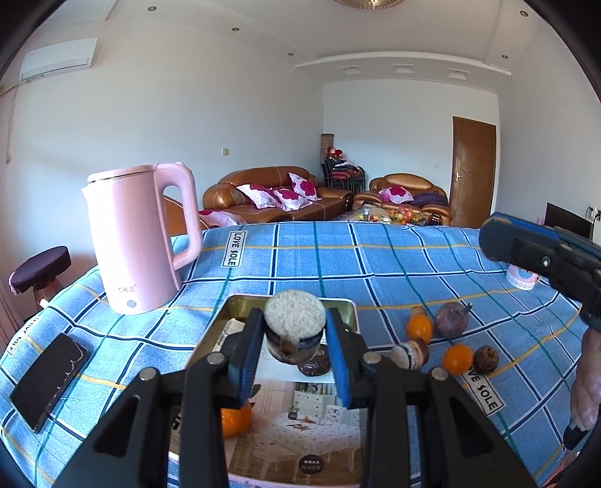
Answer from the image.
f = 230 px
3D distance between the pink kettle at pixel (139, 237) and the orange at pixel (235, 419) (cm)	27
the tin at pixel (348, 310) depth value (cm)	25
the spot at (263, 407) to the cut fruit at pixel (295, 330) depth separation (cm)	7
the pink kettle at pixel (139, 237) distance from lens (cm)	27
lens-to-spot at (312, 141) distance (cm)	394
the purple fruit at pixel (453, 319) z distance from camera (cm)	22
